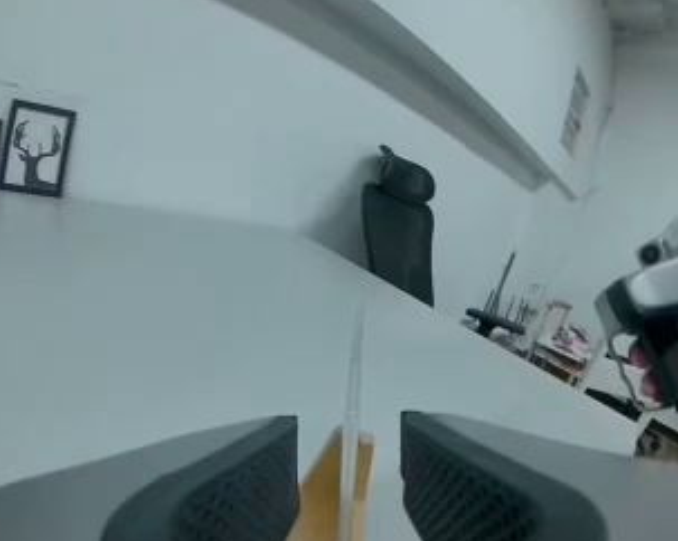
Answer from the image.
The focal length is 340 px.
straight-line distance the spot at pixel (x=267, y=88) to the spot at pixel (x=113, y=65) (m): 0.39
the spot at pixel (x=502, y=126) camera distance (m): 1.36
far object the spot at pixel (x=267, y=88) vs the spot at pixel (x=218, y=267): spot at pixel (x=267, y=88)
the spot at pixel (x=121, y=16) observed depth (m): 0.57
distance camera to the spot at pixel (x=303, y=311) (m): 0.48
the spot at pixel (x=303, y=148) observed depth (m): 0.97
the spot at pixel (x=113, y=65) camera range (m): 0.61
